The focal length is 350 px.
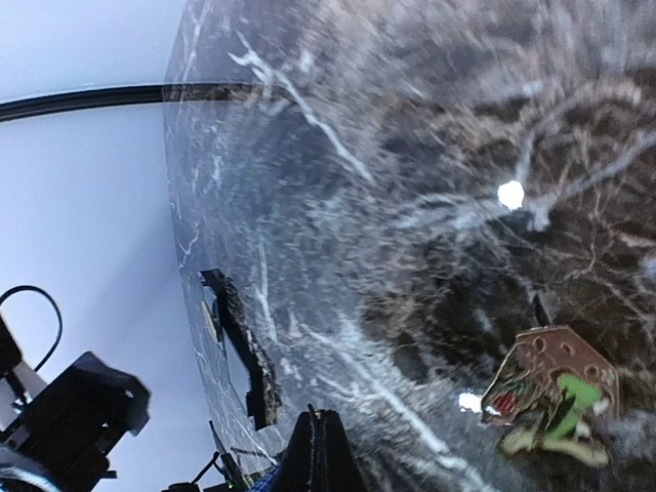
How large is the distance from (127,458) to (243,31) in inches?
31.04

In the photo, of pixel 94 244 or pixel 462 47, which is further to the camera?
pixel 94 244

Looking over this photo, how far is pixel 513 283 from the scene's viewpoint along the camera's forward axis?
6.8 cm

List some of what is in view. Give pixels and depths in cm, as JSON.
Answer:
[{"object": "brown badge", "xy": [554, 400], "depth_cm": 5.9}]

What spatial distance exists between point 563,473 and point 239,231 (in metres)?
0.22

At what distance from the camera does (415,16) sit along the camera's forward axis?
7.7 cm

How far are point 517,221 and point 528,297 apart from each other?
1.6 cm

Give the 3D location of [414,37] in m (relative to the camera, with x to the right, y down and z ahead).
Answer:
(0.025, -0.055, 0.079)

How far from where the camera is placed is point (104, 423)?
0.19m

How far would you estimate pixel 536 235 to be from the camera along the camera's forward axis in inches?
2.43

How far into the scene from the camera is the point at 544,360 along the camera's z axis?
6.2 centimetres

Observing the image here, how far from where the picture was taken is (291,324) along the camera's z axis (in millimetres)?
179

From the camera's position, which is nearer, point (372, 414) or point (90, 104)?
point (372, 414)

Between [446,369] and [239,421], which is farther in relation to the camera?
[239,421]

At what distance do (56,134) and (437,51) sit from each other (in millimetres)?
723

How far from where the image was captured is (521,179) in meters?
0.06

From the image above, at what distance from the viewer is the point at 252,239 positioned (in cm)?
21.2

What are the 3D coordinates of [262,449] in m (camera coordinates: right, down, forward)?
(-0.054, 0.196, 0.298)
